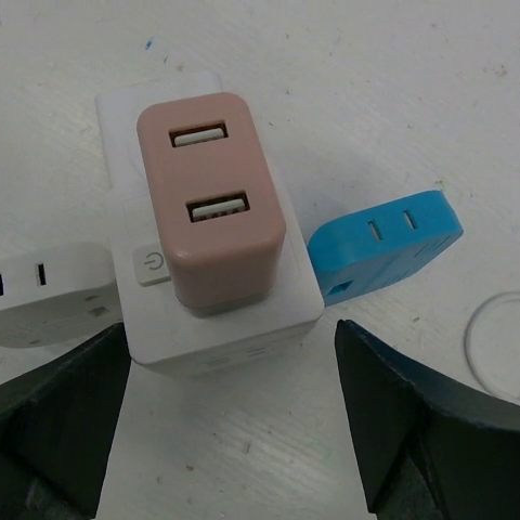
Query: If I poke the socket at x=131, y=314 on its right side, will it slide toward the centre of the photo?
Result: no
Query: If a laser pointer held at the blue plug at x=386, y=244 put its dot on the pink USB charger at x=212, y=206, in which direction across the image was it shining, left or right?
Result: left
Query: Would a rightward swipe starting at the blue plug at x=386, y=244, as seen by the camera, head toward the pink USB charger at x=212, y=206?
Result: no
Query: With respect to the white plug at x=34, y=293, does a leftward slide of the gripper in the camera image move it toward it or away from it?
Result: toward it
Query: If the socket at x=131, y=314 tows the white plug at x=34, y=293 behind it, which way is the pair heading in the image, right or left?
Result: right
